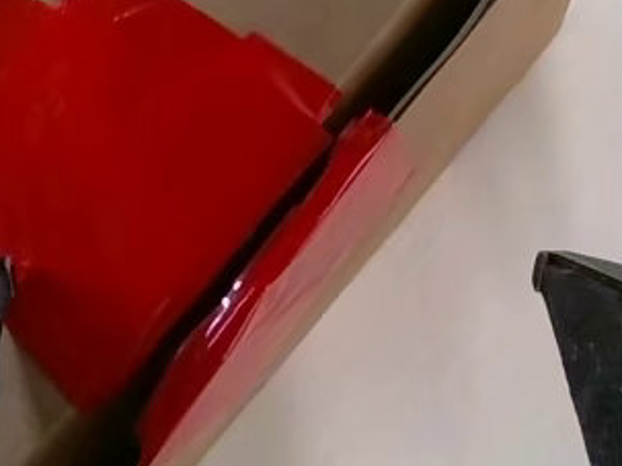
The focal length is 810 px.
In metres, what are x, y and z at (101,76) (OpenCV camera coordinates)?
(-0.027, -0.020, 0.102)

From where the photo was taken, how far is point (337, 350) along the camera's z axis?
0.503ft

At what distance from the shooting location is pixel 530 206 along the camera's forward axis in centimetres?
15.2

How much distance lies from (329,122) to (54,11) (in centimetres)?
4.2

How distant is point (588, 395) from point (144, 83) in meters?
0.07

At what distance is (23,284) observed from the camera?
98mm

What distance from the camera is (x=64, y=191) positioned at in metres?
0.10

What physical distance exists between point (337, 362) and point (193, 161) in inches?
2.66

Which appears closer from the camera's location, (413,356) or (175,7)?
(175,7)

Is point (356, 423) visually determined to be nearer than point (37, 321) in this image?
No

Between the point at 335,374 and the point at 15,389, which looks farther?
the point at 335,374

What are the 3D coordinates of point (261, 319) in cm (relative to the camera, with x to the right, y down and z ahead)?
(-0.7, 1.1, 10.4)

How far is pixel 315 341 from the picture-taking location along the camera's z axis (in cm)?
15.5

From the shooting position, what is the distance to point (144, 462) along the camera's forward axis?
0.323 ft

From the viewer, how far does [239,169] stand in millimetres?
96

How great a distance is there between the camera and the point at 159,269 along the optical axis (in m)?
0.10

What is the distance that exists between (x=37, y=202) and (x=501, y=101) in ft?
0.30

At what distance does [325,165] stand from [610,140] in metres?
0.08

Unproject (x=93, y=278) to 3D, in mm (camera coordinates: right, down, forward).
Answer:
(-27, 5, 97)

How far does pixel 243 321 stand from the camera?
0.10 metres
